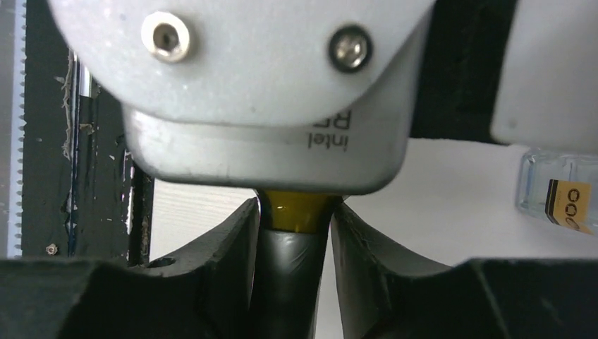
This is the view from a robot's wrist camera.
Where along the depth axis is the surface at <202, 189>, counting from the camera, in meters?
The camera is 0.296 m from the surface at <202, 189>.
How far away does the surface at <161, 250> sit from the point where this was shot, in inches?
Around 11.9 in.
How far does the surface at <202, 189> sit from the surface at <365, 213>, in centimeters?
Close to 15.8 cm.
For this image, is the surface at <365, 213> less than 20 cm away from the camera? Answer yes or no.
No.
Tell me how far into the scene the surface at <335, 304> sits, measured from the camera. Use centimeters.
Estimated at 29.3 cm.
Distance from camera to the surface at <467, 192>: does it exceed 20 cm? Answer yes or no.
Yes.
